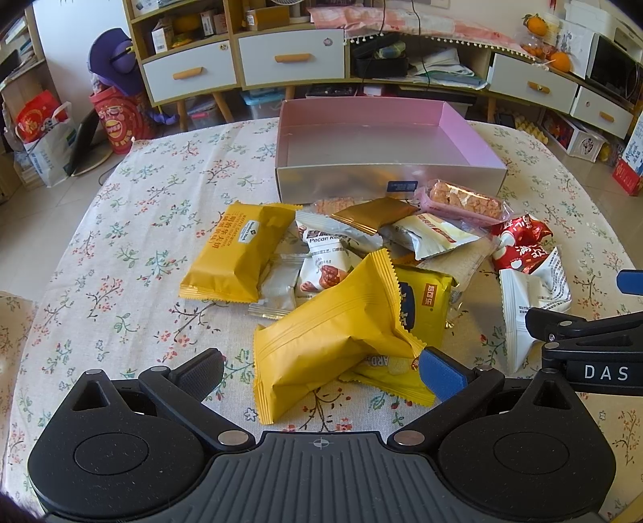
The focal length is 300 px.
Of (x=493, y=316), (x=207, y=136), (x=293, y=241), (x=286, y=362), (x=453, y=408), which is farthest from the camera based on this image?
(x=207, y=136)

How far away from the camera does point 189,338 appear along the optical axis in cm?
22.1

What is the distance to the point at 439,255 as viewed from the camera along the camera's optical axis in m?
0.22

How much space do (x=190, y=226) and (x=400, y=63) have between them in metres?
0.97

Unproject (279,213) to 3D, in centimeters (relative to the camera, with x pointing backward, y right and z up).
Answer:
(-25.7, -3.7, 5.7)

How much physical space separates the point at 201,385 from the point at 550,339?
0.546 feet

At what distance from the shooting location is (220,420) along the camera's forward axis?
67 millimetres

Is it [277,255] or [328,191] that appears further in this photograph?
[328,191]

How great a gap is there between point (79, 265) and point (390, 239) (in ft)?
1.17

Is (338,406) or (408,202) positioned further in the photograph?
(408,202)

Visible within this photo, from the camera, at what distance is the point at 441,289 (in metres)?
0.18

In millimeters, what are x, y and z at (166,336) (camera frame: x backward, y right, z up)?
(-223, -130, -48)

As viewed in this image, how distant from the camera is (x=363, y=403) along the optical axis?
18.7 centimetres

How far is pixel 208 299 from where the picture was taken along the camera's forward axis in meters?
0.22

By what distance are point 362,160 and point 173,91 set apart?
99.7 centimetres

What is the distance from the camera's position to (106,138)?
3.800 ft

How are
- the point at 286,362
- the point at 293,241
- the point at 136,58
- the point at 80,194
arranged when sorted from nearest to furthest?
the point at 286,362
the point at 293,241
the point at 136,58
the point at 80,194

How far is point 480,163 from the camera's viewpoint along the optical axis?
12.46 inches

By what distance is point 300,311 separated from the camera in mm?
172

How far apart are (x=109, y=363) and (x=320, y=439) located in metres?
0.24

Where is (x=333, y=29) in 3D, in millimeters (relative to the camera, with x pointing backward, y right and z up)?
(-738, 36, 819)

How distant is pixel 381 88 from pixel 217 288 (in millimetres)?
1059

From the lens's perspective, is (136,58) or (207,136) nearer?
(207,136)
